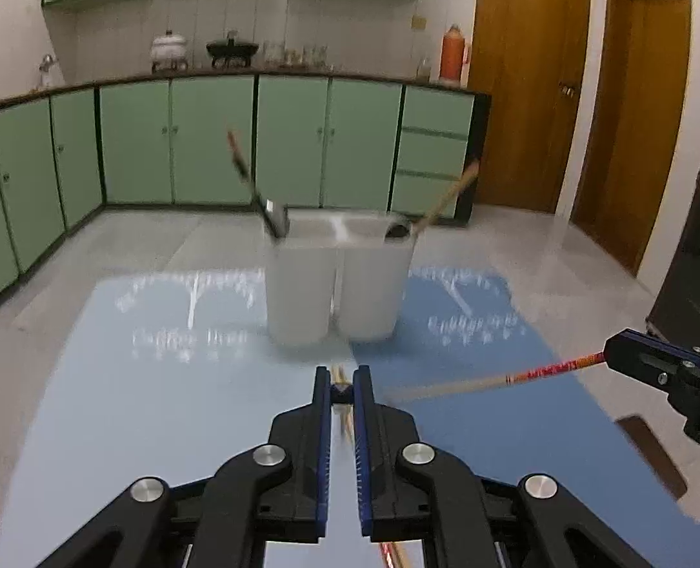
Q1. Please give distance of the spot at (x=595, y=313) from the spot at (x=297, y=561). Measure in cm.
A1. Close to 173.8 centimeters.

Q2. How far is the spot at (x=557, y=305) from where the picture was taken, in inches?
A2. 61.6 inches or so.

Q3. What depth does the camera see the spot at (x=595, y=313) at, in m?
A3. Its depth is about 1.530 meters.

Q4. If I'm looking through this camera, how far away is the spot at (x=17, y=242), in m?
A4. 1.212 meters.

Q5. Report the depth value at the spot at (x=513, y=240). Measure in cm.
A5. The camera is 215.4 centimeters from the spot at (x=513, y=240).

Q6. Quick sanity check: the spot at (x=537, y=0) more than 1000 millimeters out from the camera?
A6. yes

